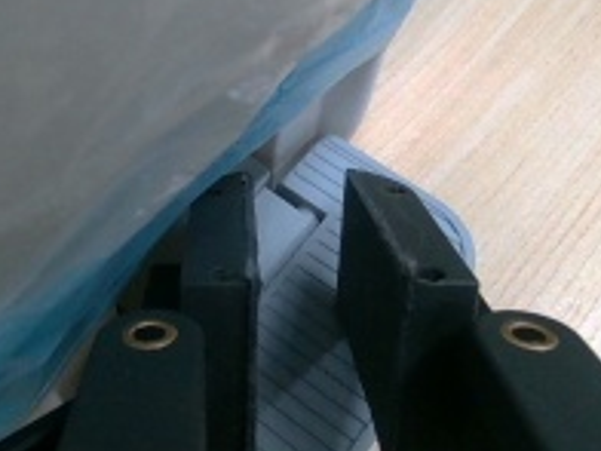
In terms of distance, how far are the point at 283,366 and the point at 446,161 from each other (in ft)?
0.223

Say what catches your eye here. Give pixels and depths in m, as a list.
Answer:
- grey pedal (311, 381): 0.104 m

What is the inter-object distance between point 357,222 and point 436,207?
52 mm

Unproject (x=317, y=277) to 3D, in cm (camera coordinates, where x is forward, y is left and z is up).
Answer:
(10.9, -0.2, -0.8)

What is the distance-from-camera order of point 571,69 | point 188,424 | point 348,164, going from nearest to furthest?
point 188,424 → point 348,164 → point 571,69

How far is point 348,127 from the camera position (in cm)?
14.6

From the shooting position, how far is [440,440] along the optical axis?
0.241 feet

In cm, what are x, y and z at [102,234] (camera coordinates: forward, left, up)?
(8.2, 2.5, -0.1)

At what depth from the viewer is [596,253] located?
0.139 m

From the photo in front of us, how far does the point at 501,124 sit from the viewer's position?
0.157 meters

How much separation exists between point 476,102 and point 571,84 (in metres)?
0.025

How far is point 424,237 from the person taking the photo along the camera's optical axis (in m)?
0.078

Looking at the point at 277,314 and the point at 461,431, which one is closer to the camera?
the point at 461,431

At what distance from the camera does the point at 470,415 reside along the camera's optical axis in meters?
0.067

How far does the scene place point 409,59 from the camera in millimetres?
167

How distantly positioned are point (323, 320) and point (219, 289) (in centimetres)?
3.8

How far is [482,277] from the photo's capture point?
134 mm

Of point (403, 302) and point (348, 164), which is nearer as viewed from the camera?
point (403, 302)
